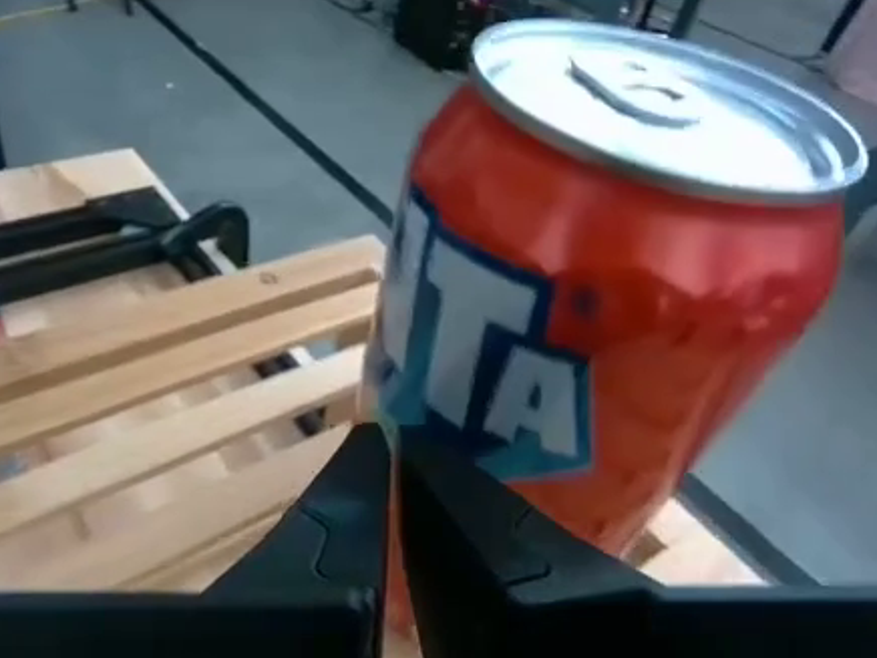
> The slats would fall on which page of a book spread, right or left, if the image is printed as-is?
Options: right | left
left
> Should a hand pushing the slats toward the gripper rest on its right side, camera's view?
Options: yes | no
no
